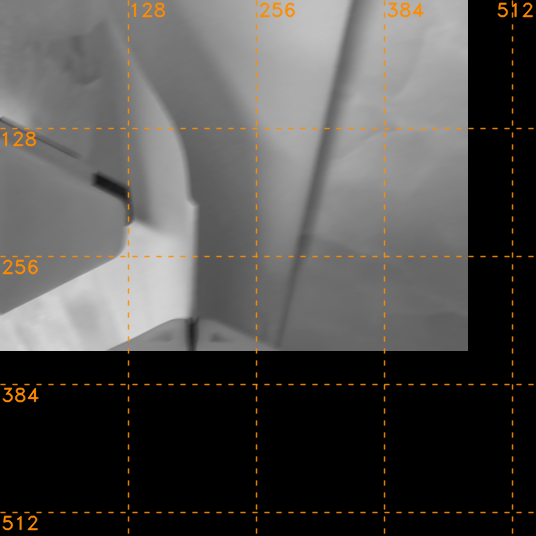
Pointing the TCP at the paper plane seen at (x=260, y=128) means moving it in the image up.
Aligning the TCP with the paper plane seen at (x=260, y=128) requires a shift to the right.
